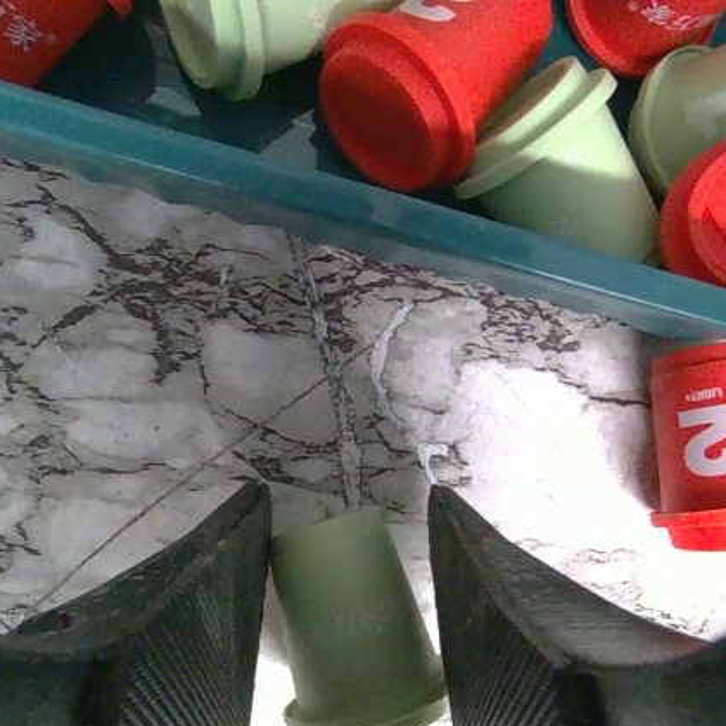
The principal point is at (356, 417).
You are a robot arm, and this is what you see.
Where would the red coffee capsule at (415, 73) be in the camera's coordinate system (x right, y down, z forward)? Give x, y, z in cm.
1.1, -6.1, 12.0
